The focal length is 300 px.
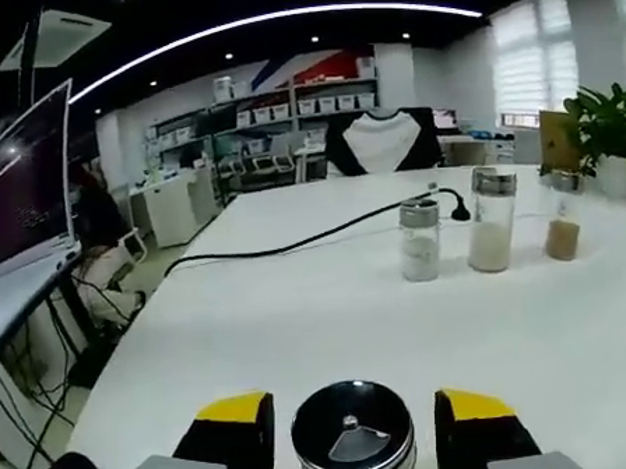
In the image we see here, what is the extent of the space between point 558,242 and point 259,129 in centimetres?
507.8

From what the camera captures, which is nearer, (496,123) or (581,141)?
(581,141)

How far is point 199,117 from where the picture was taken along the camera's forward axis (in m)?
3.392

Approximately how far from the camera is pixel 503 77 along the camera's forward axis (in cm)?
299.6

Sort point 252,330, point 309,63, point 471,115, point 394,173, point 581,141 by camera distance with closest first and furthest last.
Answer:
point 252,330
point 581,141
point 394,173
point 471,115
point 309,63

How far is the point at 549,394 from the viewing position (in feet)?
0.450

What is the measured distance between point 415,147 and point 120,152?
597.5 cm

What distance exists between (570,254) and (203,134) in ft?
12.497

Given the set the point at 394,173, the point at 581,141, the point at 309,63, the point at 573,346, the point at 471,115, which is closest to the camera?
the point at 573,346

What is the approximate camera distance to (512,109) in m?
3.015

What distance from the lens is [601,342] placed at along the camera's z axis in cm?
15.4

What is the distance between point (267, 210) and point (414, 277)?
20.65 inches

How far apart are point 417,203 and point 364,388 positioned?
25.7 centimetres

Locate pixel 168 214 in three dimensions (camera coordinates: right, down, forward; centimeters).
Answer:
(-166.8, -26.4, 309.3)

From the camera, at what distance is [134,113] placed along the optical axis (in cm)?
477.7

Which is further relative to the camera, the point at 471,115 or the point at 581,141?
the point at 471,115

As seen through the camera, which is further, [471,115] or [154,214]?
[471,115]

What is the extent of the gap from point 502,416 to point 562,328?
214 millimetres

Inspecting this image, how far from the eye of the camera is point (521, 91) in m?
2.699

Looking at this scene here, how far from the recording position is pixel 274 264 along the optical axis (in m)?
0.441

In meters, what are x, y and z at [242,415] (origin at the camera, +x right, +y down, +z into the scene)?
(-0.026, 0.059, 0.083)

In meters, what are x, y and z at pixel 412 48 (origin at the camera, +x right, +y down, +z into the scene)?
(1.651, -3.487, 4.391)

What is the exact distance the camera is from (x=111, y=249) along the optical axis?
155.4 cm
